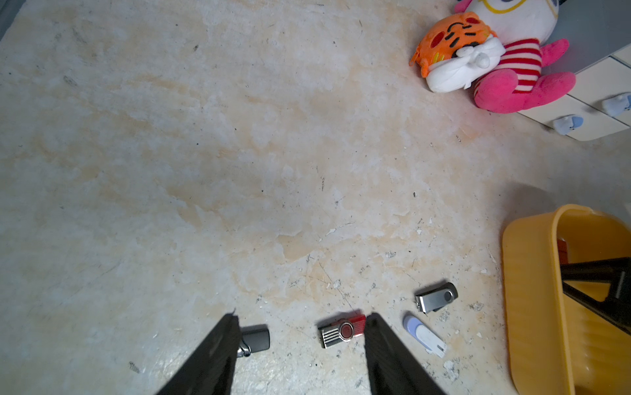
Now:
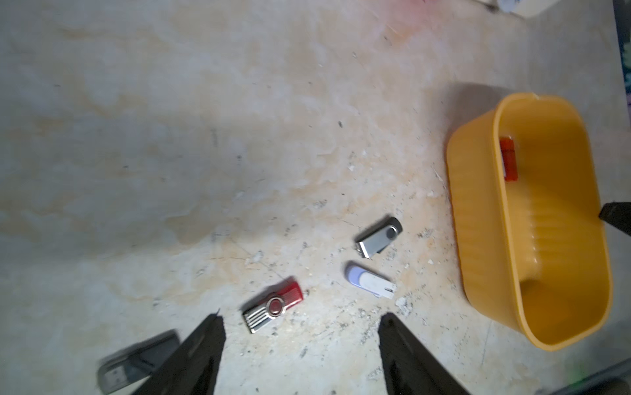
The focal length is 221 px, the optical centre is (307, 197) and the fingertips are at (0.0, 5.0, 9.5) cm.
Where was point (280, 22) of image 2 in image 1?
[381, 112]
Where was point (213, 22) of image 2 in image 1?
[336, 106]
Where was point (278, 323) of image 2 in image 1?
[343, 347]
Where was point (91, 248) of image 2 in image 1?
[228, 242]
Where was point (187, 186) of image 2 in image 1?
[298, 215]
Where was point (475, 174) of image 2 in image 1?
[531, 264]
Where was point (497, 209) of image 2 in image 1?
[552, 299]
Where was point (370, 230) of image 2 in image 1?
[428, 288]
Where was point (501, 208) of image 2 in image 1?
[557, 299]
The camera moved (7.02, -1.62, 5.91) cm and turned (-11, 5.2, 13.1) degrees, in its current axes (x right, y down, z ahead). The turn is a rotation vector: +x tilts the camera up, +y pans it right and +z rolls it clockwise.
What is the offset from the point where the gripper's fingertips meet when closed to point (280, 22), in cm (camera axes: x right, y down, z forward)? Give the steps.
Same point in image 1: (381, 112)
Lens distortion: small
Corrected for the turn = (381, 112) rotated by (11, -5.2, -13.1) degrees = (338, 48)
Parallax in x = 338 - 280 = 58 px
Pixels from centre = 338 - 307 = 31 px
Depth = (focal length * move right - pixels from centre * move ahead) / parallax = (221 * 7.02 - 31 * 5.91) / 58 = (1551.42 - 183.21) / 58 = 1368.21 / 58 = 23.6 cm
Right of the camera: about -2.8 cm
Down from the camera: about -17.5 cm
Offset = (right, down, depth) - fingertips = (-2.8, -17.5, 23.6) - (0.0, 5.0, 9.5) = (-2.8, -22.5, 14.1) cm
Between the fingers? no
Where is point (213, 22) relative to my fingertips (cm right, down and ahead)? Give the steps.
Same point in image 1: (336, 106)
Lens distortion: small
Corrected for the turn = (336, 106) rotated by (11, -5.2, -13.1) degrees = (289, 50)
Parallax in x = 289 - 213 = 76 px
Pixels from centre = 289 - 307 = -18 px
Depth = (focal length * move right - pixels from centre * move ahead) / parallax = (221 * 7.02 - (-18) * 5.91) / 76 = (1551.42 - (-106.38)) / 76 = 1657.8 / 76 = 21.8 cm
Right of the camera: about -9.2 cm
Down from the camera: about -16.1 cm
Offset = (right, down, depth) - fingertips = (-9.2, -16.1, 21.8) - (0.0, 5.0, 9.5) = (-9.2, -21.1, 12.3) cm
Between the fingers? no
